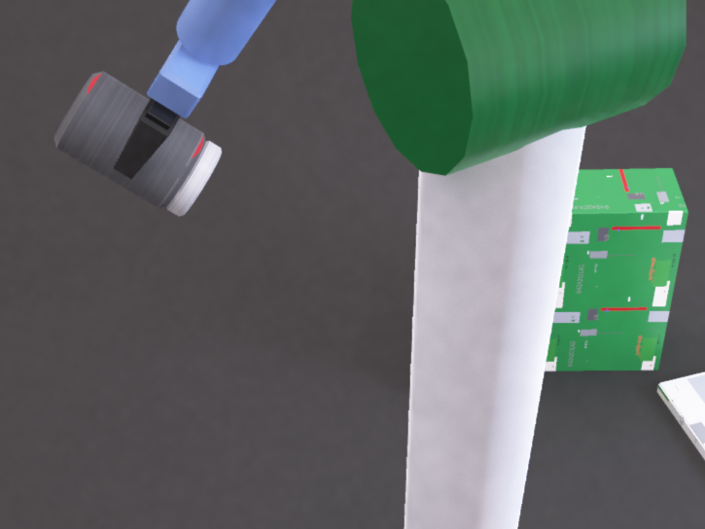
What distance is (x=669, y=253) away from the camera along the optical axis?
31.85 inches

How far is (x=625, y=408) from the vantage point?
85.7 centimetres

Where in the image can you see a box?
[617,270]

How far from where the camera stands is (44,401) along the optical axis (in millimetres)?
894

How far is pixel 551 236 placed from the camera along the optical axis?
34.8 cm

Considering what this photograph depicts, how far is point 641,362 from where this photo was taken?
88.3cm

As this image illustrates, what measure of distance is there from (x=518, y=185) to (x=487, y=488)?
0.525 ft

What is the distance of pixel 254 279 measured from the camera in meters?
1.01

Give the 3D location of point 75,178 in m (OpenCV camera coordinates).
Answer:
(-0.305, -0.095, 1.156)

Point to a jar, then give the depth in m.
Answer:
(109,131), 0.812 m

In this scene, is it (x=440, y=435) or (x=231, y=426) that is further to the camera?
(x=231, y=426)

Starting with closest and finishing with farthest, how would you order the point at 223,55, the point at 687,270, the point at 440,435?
1. the point at 440,435
2. the point at 223,55
3. the point at 687,270

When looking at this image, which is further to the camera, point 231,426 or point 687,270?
point 687,270

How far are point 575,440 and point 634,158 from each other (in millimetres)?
415

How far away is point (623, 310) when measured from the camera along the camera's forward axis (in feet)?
2.78

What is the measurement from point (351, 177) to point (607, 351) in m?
0.37

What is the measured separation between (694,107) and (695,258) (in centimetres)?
28.2

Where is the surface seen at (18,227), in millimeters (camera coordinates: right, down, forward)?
(-346, -39, 1091)

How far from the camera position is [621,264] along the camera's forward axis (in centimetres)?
81.7
